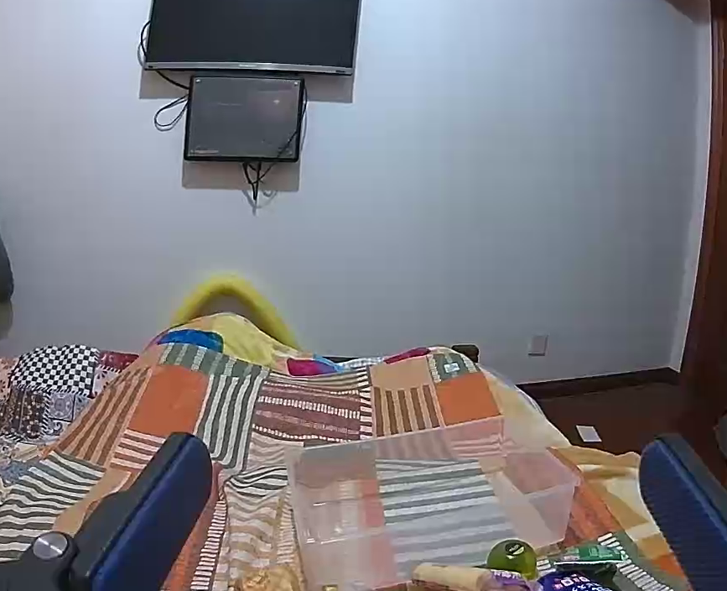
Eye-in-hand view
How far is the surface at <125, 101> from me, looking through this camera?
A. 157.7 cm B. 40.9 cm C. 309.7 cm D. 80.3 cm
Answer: A.
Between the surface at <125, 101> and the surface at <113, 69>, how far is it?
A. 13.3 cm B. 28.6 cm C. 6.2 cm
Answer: A.
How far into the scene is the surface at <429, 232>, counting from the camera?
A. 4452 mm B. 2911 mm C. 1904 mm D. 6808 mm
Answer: C.
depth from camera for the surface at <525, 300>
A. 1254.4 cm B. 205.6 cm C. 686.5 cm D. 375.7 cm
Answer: B.
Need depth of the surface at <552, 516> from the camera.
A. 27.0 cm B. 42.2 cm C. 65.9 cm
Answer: B.
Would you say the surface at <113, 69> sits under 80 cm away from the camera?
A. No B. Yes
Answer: A.
